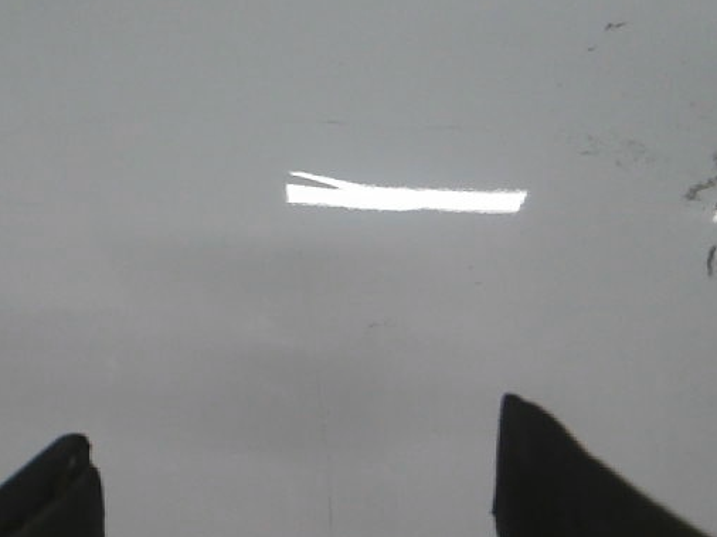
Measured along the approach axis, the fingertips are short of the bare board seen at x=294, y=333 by 8.6 inches.
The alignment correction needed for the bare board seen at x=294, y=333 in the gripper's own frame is 0.1 inches to the left and 2.8 inches down.
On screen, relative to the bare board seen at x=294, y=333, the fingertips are lower.
